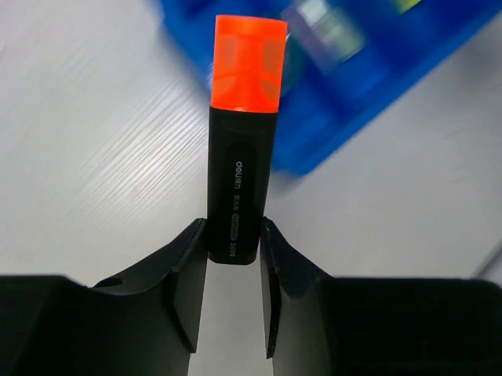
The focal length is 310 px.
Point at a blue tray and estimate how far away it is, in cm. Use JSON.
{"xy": [358, 52], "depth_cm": 32.6}
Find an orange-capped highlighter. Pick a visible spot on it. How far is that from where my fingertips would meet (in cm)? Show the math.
Where the fingertips would meet: pixel (233, 225), depth ≈ 14.9 cm
Orange-capped highlighter: pixel (249, 43), depth ≈ 10.7 cm
Forward = object depth − fingertip depth = 10.7 − 14.9 = -4.2 cm
Right of the fingertips ≈ 0.7 cm
Down from the fingertips ≈ -6.8 cm
Distance = √(forward² + right² + down²) = √((-4.2)² + 0.7² + (-6.8)²) = 8.0 cm
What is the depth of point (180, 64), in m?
0.308
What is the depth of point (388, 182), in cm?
34.4
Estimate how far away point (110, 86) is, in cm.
30.0
